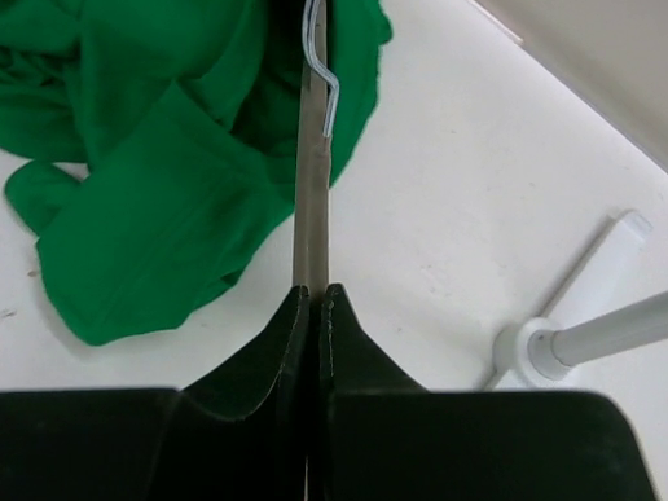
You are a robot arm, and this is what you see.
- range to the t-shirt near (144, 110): 33 centimeters.
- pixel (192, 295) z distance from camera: 29 centimeters.
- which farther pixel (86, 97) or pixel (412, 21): Pixel (412, 21).
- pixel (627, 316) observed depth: 29 centimeters.
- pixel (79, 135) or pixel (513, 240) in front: Pixel (79, 135).
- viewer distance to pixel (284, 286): 36 centimeters.
